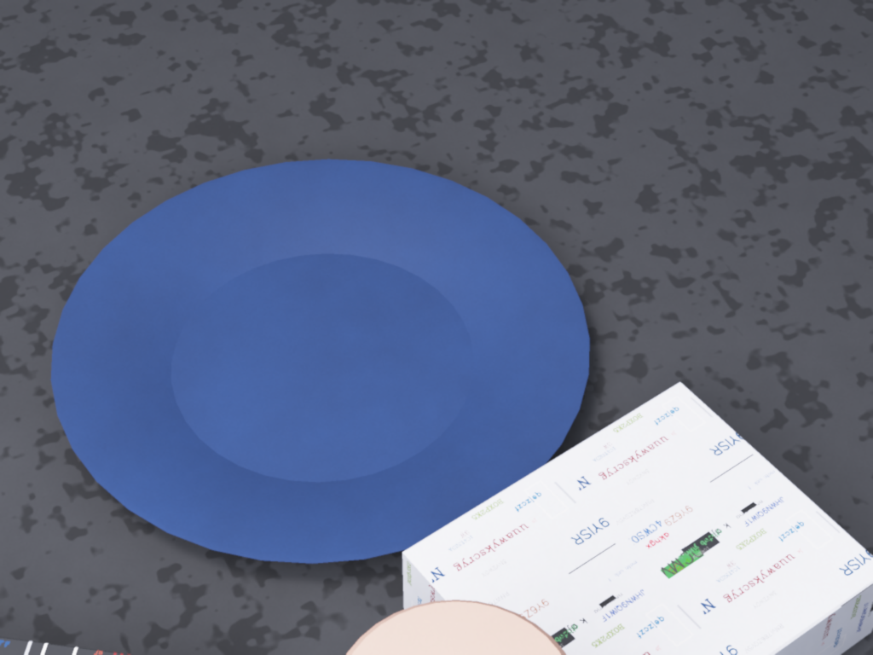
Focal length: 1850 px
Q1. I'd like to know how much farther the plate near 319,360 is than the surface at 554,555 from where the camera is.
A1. roughly 10 cm

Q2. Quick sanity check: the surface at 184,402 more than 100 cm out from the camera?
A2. no

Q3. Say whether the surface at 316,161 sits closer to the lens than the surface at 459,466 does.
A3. no

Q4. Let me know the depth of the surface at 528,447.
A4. roughly 67 cm

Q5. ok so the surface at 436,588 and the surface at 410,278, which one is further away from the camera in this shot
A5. the surface at 410,278

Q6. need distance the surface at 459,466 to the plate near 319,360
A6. roughly 8 cm

